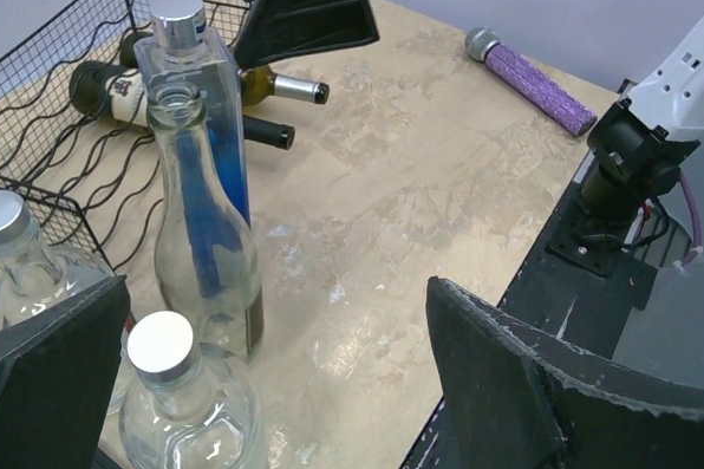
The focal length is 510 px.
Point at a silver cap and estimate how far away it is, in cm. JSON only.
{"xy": [176, 7], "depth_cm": 30.9}
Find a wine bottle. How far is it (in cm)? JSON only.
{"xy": [264, 84], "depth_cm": 66.9}
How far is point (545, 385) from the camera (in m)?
0.078
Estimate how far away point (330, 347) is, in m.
0.498
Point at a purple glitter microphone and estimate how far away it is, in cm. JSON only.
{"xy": [507, 63], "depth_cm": 76.4}
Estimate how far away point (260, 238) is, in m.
0.580
